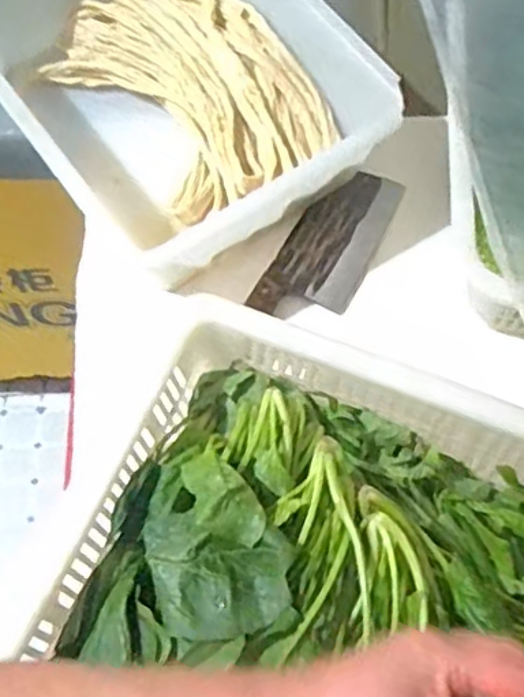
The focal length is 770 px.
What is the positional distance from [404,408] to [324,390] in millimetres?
66

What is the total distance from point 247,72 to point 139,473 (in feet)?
1.50

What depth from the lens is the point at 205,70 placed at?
2.687ft

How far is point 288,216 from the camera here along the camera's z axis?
79.3cm

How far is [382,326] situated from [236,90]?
0.29 metres

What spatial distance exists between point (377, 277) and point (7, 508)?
0.97 m

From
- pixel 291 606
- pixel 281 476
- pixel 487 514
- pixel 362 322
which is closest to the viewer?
pixel 291 606

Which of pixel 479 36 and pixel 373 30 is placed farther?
pixel 373 30

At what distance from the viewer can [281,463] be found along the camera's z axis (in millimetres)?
570

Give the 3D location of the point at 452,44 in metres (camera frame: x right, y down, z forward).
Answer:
(0.190, -0.304, 0.765)

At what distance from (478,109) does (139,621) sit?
0.55 metres

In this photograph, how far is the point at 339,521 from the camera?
20.87 inches

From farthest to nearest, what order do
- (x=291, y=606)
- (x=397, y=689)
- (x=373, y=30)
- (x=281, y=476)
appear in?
(x=373, y=30) → (x=281, y=476) → (x=291, y=606) → (x=397, y=689)

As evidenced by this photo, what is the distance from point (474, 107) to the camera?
73.7 centimetres

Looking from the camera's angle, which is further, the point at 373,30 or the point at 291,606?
the point at 373,30

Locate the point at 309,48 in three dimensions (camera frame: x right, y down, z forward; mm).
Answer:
(49, -313, 794)

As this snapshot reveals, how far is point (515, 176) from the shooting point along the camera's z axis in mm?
709

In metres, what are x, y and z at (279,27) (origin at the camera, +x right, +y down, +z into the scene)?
(0.018, -0.344, 0.816)

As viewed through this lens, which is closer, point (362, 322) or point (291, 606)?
point (291, 606)

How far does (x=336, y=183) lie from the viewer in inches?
31.85

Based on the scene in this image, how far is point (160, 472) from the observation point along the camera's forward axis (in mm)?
577

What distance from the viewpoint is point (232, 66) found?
2.673ft

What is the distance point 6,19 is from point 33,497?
92.5 cm
